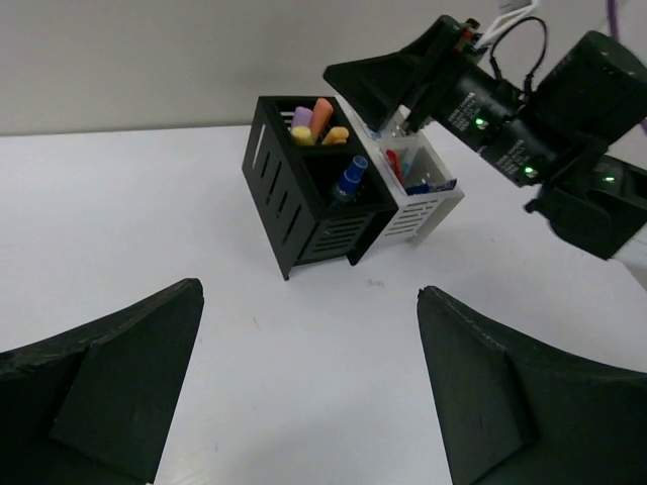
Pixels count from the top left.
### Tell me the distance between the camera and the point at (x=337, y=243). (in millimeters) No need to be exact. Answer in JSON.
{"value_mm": 485}

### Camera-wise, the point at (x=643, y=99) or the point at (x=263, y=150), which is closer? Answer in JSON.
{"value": "point at (x=643, y=99)"}

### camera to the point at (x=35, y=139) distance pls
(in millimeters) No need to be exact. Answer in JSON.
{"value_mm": 489}

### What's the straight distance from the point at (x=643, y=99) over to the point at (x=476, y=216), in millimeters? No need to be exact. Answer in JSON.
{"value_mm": 440}

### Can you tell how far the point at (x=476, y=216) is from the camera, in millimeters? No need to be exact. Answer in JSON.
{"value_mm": 696}

